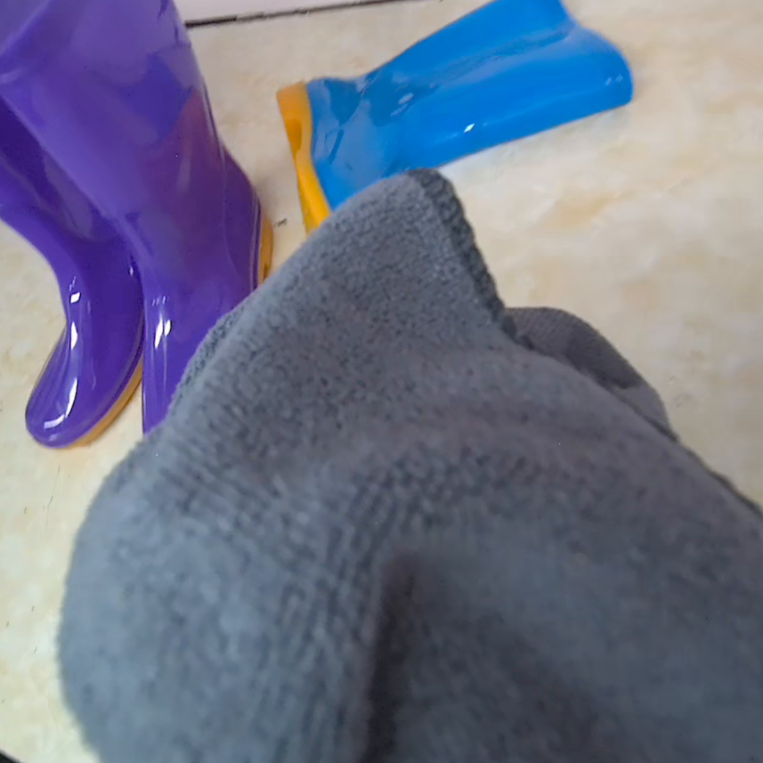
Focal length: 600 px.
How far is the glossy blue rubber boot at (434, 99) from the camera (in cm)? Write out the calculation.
Actual span ≈ 27.6 cm
Opposite edges: (294, 155), (597, 34)
Span in pixels = √((597 − 294)² + (155 − 34)²) = 326 px
Depth = focal length × actual span / span in pixels = 600 × 27.6 / 326 = 50.8 cm
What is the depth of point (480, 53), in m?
0.543
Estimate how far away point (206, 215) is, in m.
0.443
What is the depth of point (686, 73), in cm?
49.1
